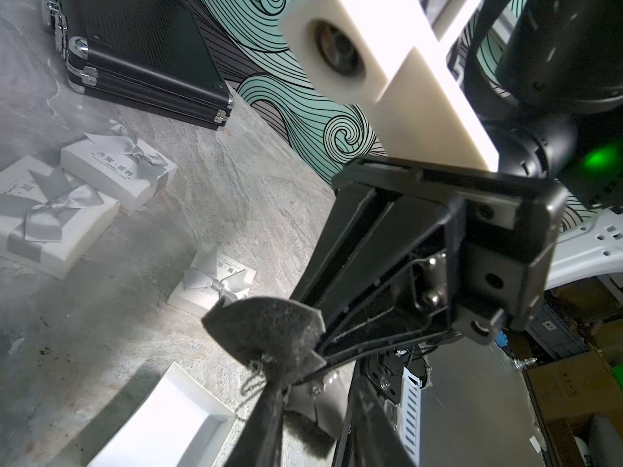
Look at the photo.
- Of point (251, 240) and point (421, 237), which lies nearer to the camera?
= point (421, 237)
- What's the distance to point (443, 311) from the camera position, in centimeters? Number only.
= 11.9
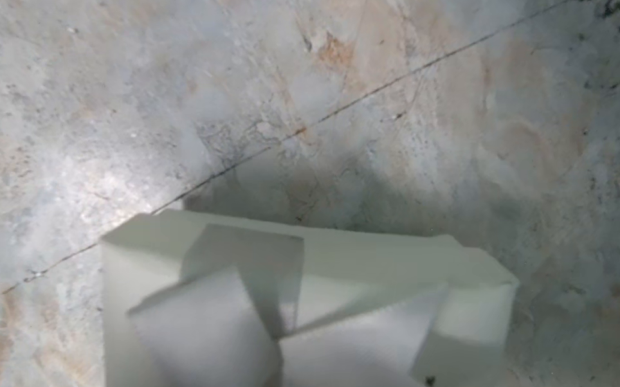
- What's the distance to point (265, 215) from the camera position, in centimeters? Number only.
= 10.9
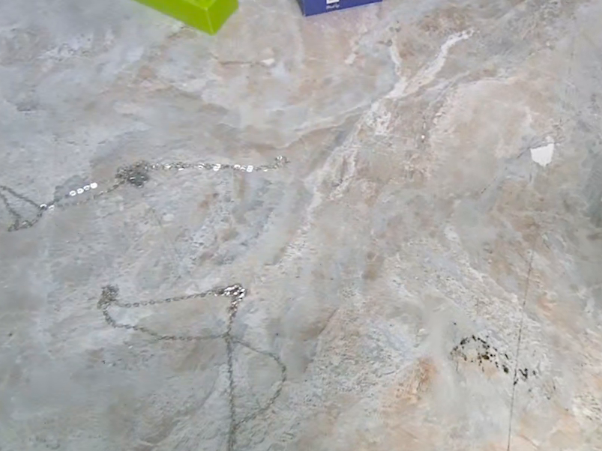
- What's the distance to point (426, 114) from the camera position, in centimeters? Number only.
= 32.5
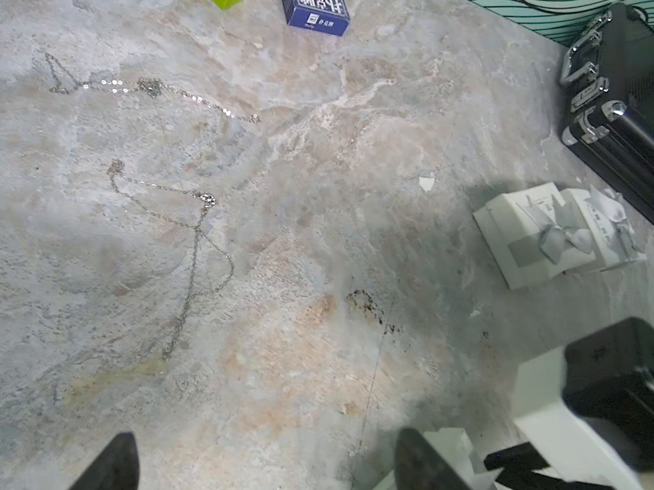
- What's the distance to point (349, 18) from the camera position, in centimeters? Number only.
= 35.8
